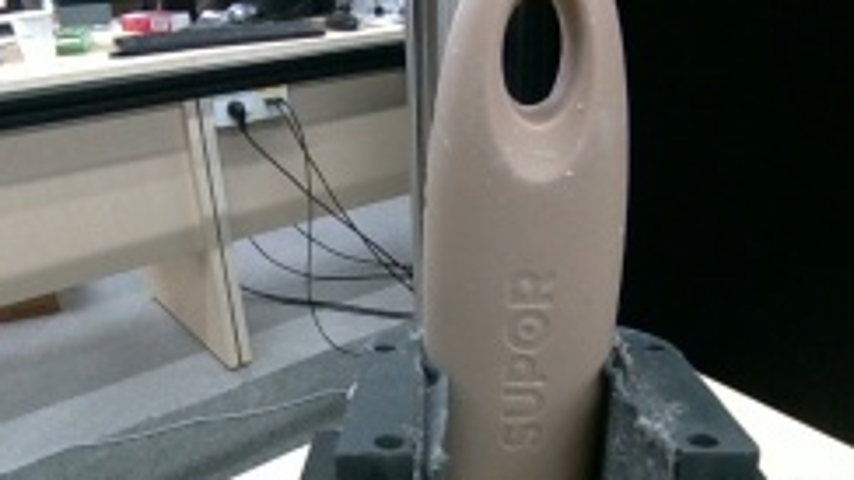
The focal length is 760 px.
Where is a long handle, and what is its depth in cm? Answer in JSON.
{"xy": [526, 166], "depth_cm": 8.5}
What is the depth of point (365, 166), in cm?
194.1
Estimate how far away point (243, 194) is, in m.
1.774
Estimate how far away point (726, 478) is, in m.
0.076
